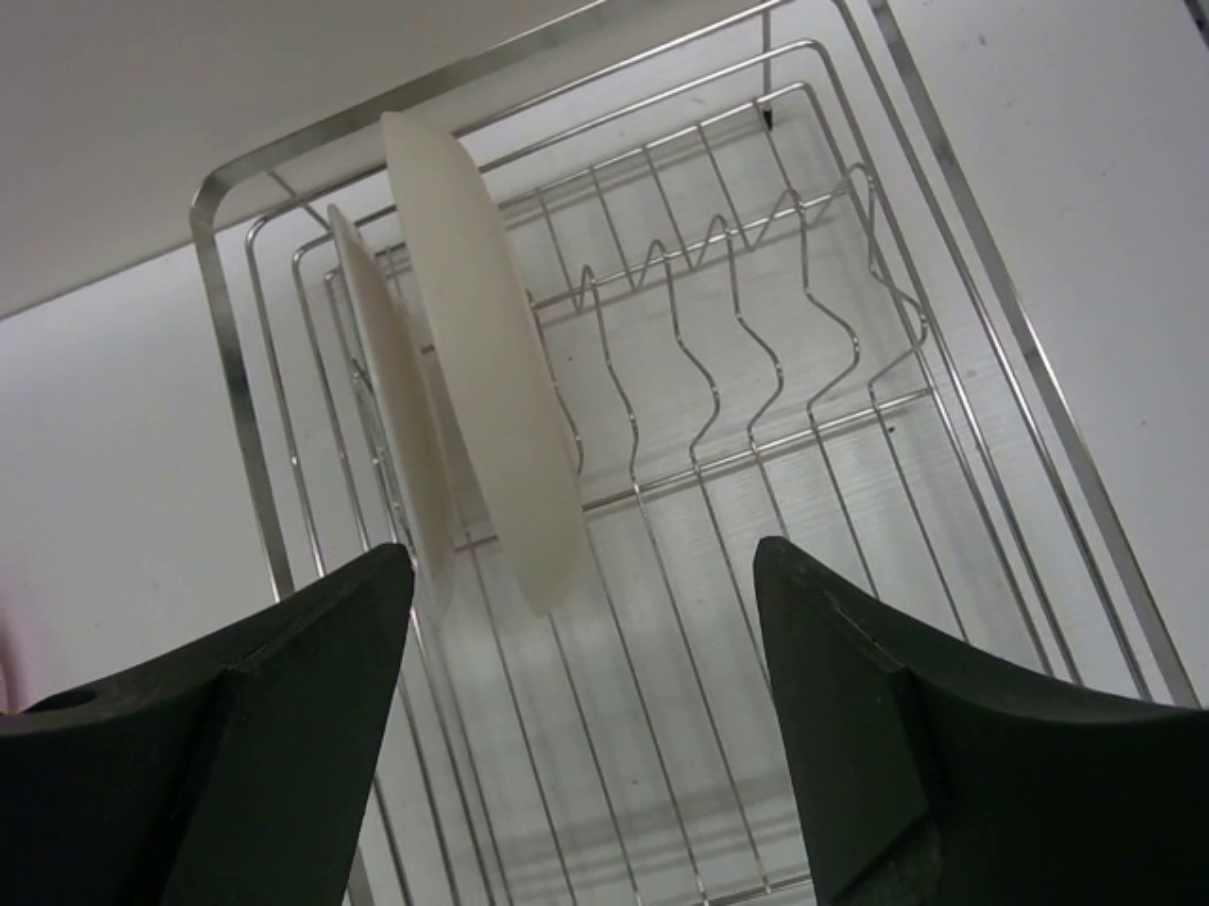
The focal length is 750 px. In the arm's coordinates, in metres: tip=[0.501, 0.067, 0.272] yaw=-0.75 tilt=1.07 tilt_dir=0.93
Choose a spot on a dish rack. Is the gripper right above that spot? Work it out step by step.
Dish rack: at (790, 348)
Where the gripper would land: (689, 582)
Offset right in the image ≈ 0.057 m
Offset up in the image ≈ 0.118 m
Image right, in the arm's axes = (cos(yaw), sin(yaw)) = (cos(-0.75), sin(-0.75)) = (0.732, -0.682)
Image up, in the arm's axes = (-sin(yaw), cos(yaw)) = (0.682, 0.732)
Move = offset right * image right + offset up * image up = 0.057 * (0.732, -0.682) + 0.118 * (0.682, 0.732) = (0.122, 0.048) m
New position = tip + move = (0.501, 0.067) + (0.122, 0.048) = (0.623, 0.115) m
Distance to move = sqrt(0.122^2 + 0.048^2) = 0.131 m
Lined up (within 0.02 m)? 0.131 >= 0.02, so no
